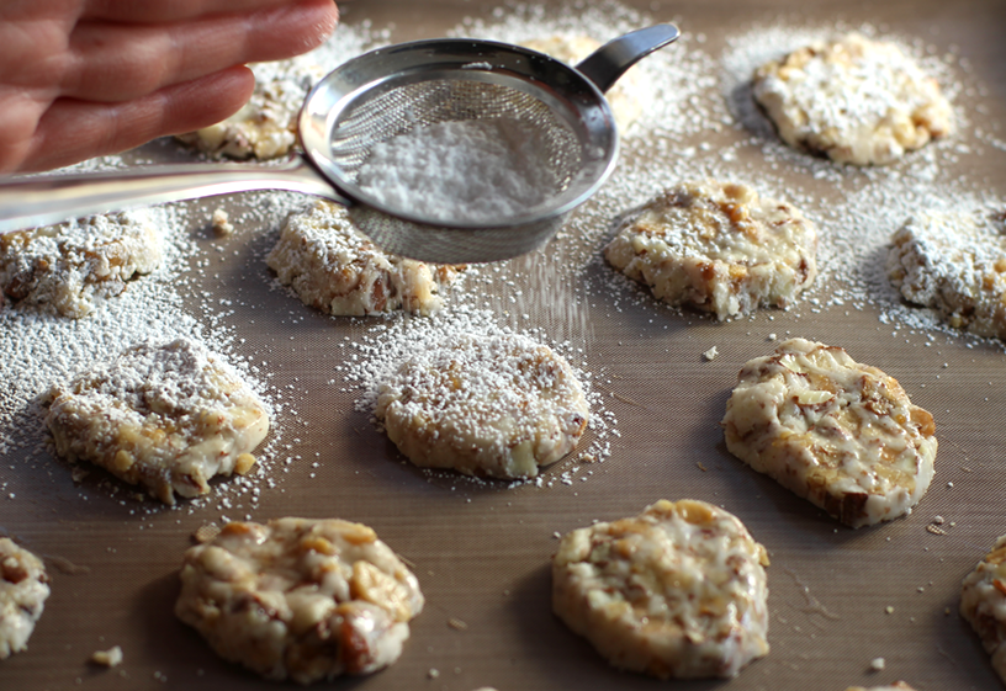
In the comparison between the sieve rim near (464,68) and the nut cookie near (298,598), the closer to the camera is the nut cookie.
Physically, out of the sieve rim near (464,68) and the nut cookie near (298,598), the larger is the sieve rim.
